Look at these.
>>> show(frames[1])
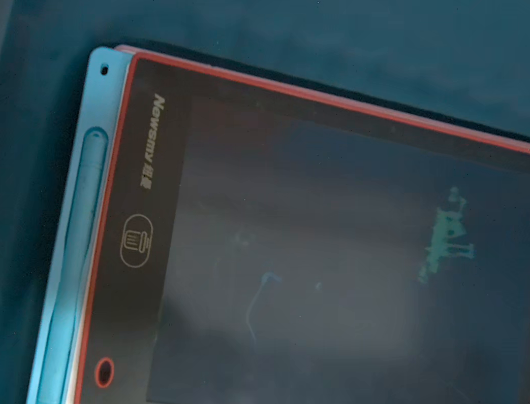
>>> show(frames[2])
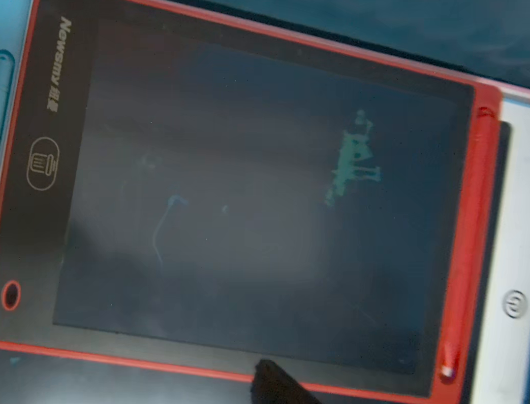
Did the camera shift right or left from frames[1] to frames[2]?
right
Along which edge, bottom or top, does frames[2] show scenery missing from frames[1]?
bottom
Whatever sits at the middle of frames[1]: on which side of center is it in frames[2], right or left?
left
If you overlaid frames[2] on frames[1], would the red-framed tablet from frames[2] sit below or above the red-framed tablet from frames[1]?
above
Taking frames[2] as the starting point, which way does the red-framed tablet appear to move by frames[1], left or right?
right
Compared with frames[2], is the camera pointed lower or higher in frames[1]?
higher
